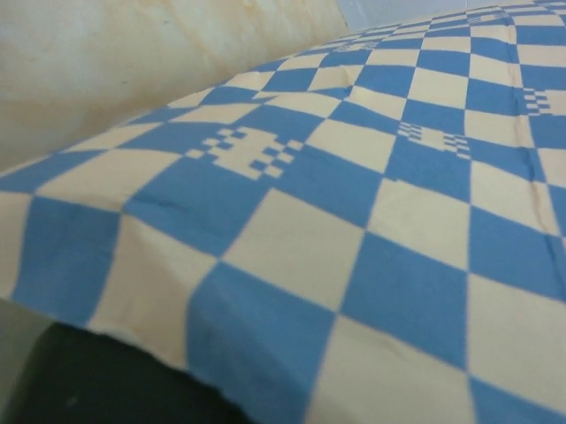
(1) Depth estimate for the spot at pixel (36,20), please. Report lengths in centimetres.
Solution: 7.6 centimetres
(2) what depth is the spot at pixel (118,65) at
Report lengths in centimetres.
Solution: 9.3 centimetres
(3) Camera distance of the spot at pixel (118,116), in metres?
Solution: 0.093 metres
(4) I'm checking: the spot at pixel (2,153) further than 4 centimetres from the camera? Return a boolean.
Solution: true
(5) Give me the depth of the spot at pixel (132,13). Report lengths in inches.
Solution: 3.8 inches
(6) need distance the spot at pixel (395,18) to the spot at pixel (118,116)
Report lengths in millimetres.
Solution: 278 millimetres
